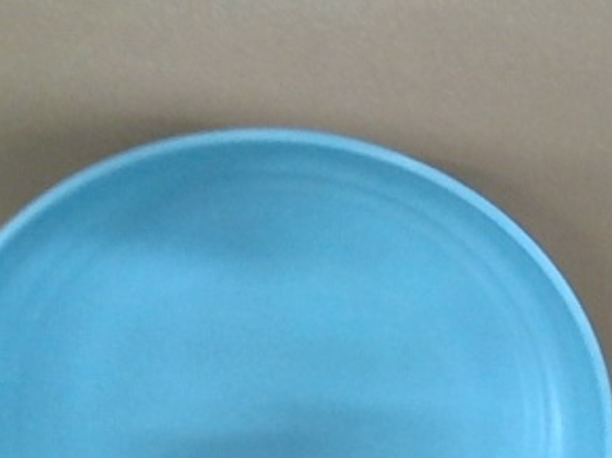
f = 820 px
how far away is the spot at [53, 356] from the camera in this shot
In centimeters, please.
It's about 24.0 cm away.
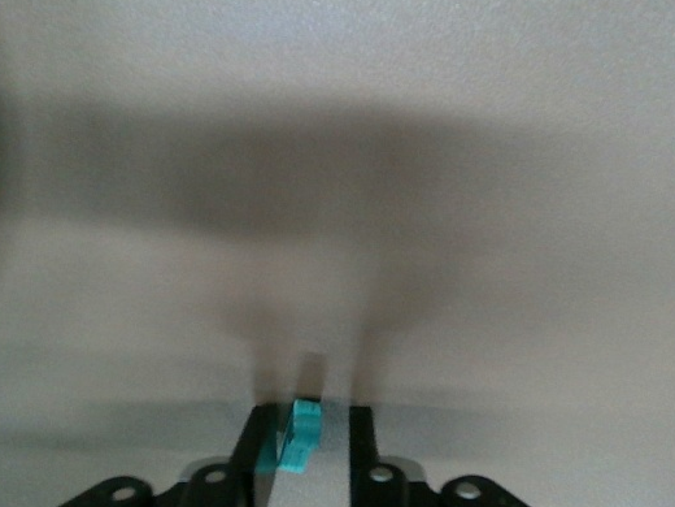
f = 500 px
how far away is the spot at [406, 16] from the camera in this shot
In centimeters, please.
It's about 11.6 cm away.
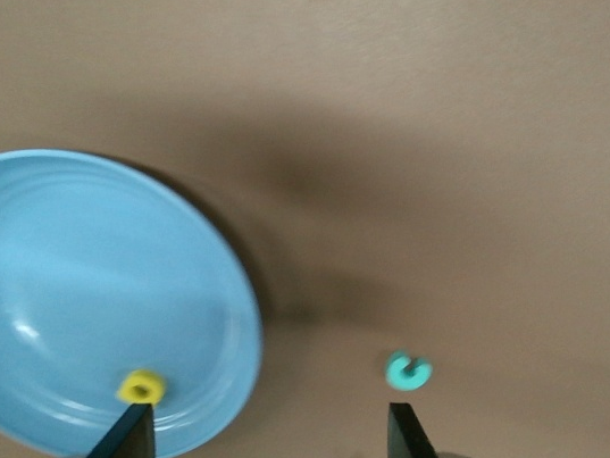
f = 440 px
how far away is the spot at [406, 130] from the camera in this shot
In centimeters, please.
It's about 22.1 cm away.
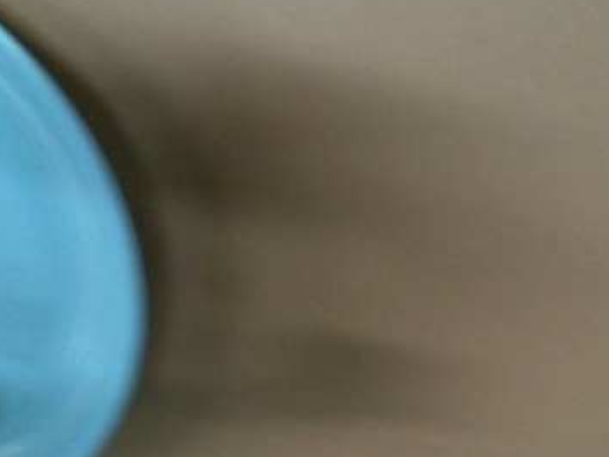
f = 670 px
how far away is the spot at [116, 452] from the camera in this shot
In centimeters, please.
It's about 24.0 cm away.
